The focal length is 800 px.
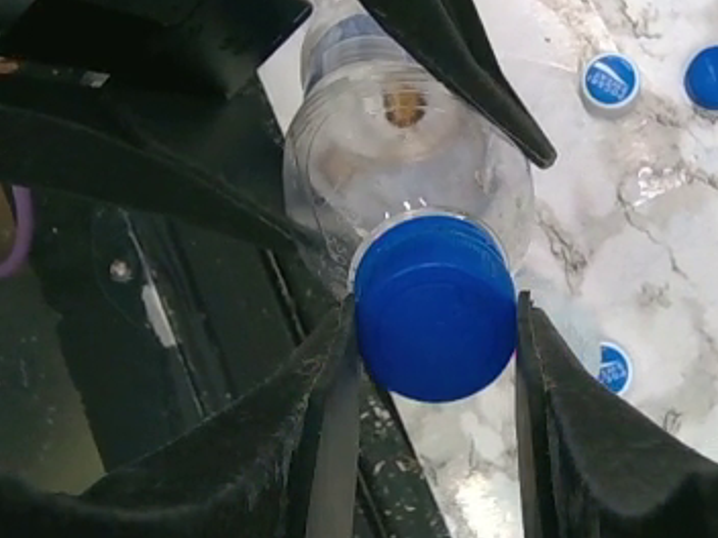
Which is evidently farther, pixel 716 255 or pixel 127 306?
pixel 127 306

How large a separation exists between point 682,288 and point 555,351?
292 millimetres

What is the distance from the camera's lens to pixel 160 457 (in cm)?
8.7

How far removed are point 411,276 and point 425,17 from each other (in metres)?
0.07

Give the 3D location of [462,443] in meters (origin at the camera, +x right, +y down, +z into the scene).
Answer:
(0.052, 0.087, 0.405)

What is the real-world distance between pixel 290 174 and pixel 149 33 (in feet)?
0.15

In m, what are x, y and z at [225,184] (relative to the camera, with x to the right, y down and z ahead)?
(-0.031, -0.020, 0.197)

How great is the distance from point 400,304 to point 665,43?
0.31 m

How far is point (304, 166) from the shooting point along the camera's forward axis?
198 mm

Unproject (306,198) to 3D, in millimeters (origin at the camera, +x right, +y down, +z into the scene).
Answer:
(-12, -17, 196)

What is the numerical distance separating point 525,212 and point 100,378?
322 millimetres

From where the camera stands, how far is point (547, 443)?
3.29 inches

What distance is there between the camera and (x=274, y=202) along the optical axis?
0.682 ft

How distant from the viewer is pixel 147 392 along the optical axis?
1.482 ft

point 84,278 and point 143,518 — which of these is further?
point 84,278

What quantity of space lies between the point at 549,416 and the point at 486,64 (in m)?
0.12

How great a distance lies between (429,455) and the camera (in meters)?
0.41

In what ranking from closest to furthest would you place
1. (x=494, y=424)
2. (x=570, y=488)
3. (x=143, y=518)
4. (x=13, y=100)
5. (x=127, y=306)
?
(x=143, y=518)
(x=570, y=488)
(x=13, y=100)
(x=494, y=424)
(x=127, y=306)

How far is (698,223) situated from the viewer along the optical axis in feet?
1.23

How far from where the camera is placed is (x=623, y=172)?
38.6 centimetres

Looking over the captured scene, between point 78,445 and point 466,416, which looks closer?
point 466,416

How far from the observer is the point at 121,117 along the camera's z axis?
0.604ft

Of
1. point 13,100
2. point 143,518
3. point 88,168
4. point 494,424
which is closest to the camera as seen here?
point 143,518
